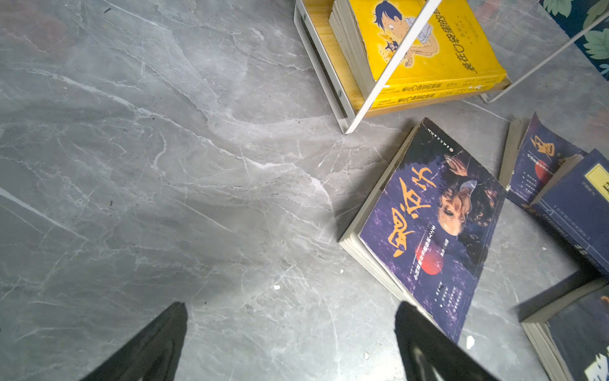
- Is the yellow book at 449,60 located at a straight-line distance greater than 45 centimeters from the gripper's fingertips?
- No.
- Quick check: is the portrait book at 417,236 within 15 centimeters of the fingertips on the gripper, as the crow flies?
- No.
